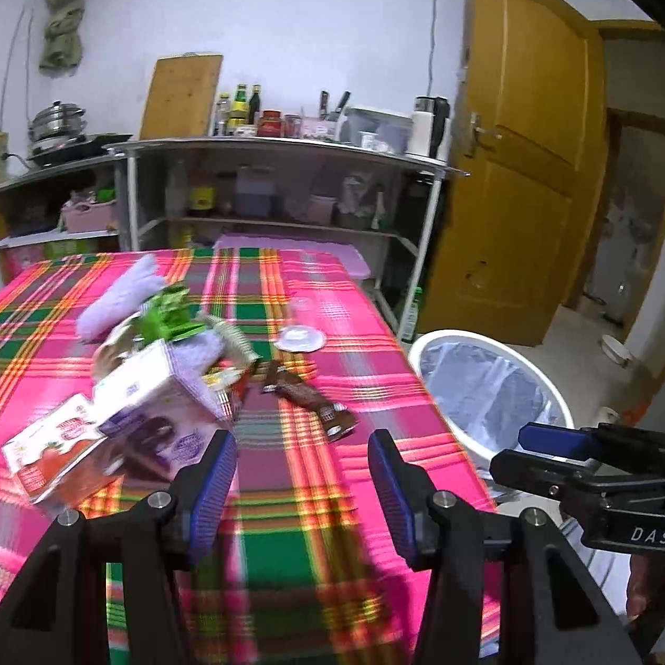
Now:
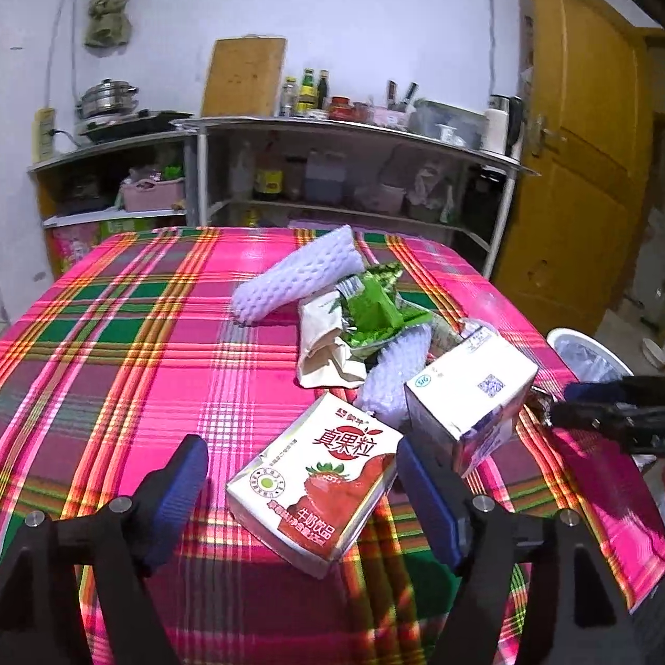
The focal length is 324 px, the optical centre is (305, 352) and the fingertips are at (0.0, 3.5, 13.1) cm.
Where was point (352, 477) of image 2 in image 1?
[64, 452]
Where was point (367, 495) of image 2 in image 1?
[67, 463]
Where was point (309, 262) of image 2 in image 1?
[121, 288]
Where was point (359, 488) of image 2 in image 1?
[65, 458]
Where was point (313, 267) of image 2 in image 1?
[123, 293]
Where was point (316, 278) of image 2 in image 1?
[123, 302]
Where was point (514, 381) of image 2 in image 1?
[148, 385]
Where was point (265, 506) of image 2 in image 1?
[15, 462]
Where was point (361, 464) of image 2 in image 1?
[73, 443]
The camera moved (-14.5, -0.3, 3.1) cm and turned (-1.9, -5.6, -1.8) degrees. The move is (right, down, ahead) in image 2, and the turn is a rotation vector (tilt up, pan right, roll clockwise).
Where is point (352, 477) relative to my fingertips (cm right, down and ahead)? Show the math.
In image 1: (64, 452)
Lens distortion: too large to triangulate
Depth ≈ 12.5 cm
Right of the camera ≈ 2.0 cm
Down from the camera ≈ 5.1 cm
From the fingertips = (right, down, depth) − fingertips = (2.0, 5.1, 12.5) − (0.0, 3.5, 13.1) = (2.0, 1.6, -0.6) cm
Would the fingertips close on that exact spot? maybe
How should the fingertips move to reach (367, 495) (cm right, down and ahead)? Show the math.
In image 1: (67, 463)
Lens distortion: too large to triangulate
Depth ≈ 11.9 cm
Right of the camera ≈ 2.5 cm
Down from the camera ≈ 5.7 cm
From the fingertips = (right, down, depth) − fingertips = (2.5, 5.7, 11.9) − (0.0, 3.5, 13.1) = (2.5, 2.2, -1.2) cm
Would the fingertips close on that exact spot? no
